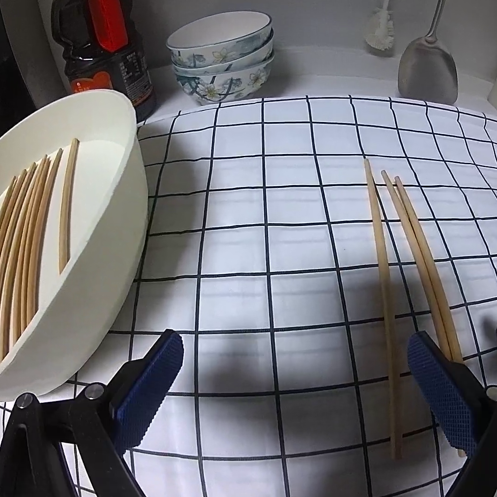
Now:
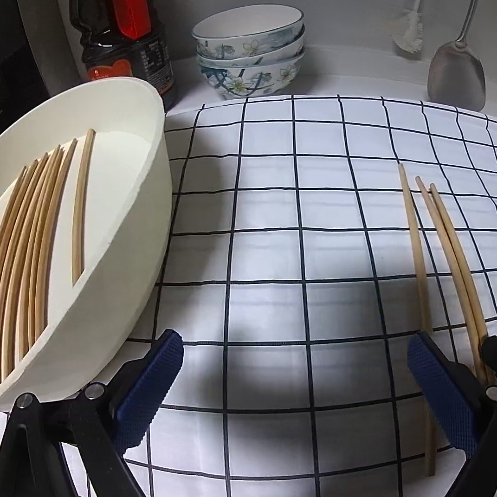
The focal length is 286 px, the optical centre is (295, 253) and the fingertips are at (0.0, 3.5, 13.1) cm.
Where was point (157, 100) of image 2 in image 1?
[129, 111]
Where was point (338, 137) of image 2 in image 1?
[306, 136]
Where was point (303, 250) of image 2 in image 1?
[268, 245]
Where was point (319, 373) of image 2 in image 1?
[284, 359]
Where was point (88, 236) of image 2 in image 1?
[73, 240]
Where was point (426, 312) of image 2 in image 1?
[388, 299]
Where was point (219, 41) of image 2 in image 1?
[191, 51]
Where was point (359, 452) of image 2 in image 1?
[325, 435]
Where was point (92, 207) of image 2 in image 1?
[75, 212]
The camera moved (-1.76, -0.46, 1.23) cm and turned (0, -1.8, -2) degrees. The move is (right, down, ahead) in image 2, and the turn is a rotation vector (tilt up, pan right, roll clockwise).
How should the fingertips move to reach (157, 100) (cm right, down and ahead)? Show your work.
Same point in image 1: (129, 111)
Lens distortion: too large to triangulate
Depth by eye ≈ 14.7 cm
Right of the camera ≈ -8.8 cm
Down from the camera ≈ -9.7 cm
From the fingertips = (right, down, depth) - fingertips = (-8.8, -9.7, 14.7) - (0.0, 3.5, 13.1) = (-8.8, -13.2, 1.6) cm
Would closing now pinch that exact spot? no
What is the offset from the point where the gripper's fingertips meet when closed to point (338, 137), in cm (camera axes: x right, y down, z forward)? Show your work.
Same point in image 1: (306, 136)
Lens distortion: too large to triangulate
Depth by eye ≈ 24.6 cm
Right of the camera ≈ 4.0 cm
Down from the camera ≈ -10.7 cm
From the fingertips = (right, down, depth) - fingertips = (4.0, -10.7, 24.6) - (0.0, 3.5, 13.1) = (4.0, -14.2, 11.5) cm
Would closing now pinch that exact spot? no
